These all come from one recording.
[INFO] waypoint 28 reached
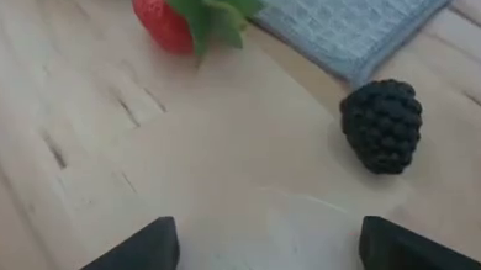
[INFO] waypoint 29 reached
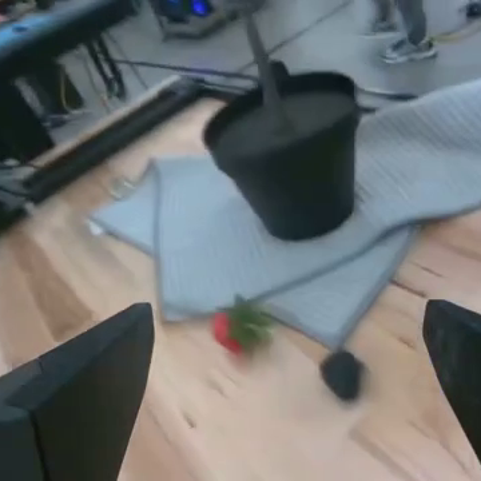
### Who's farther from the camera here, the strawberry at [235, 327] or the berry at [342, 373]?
The strawberry

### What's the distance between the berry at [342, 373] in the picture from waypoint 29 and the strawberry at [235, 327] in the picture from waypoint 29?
7.5 centimetres

